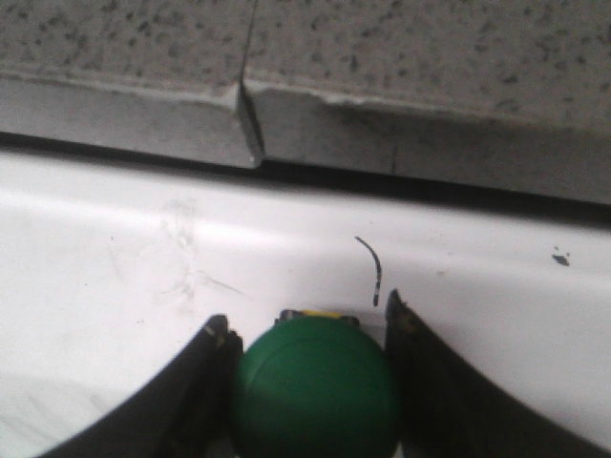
i need the depth for the spot at 325,342
Report lengths in inches. 3.9 inches
What's nearer the camera in this picture, the spot at 409,165 or the spot at 286,341? The spot at 286,341
Depth check: is the spot at 553,350 in front of the spot at 519,70 from the camera's point of view? Return a boolean. False
In this picture, how far from the camera is the spot at 513,231 in inches? 7.2 inches
What depth would a depth sensor at the camera report for the spot at 356,158 in inches? 4.9 inches
What distance separates the spot at 409,165 from the spot at 513,231 in inches? 3.2 inches
